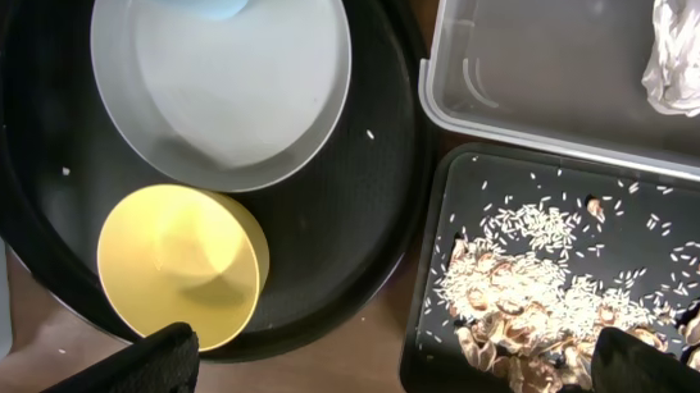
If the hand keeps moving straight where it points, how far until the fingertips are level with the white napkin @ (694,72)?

Along the tool axis, the white napkin sits beyond the tool tip by 6.5 inches.

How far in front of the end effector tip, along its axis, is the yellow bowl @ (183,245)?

The approach depth from the fingertips to the yellow bowl is about 8.4 inches.

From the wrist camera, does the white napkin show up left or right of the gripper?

To reach the white napkin, the hand has to go right.

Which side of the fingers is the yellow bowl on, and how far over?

To line the gripper up with the yellow bowl, it needs to move 6.6 inches left.

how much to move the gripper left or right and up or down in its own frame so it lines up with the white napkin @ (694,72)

The sideways and vertical offset from the gripper's axis to the white napkin @ (694,72) is 6.6 inches right and 1.5 inches up.

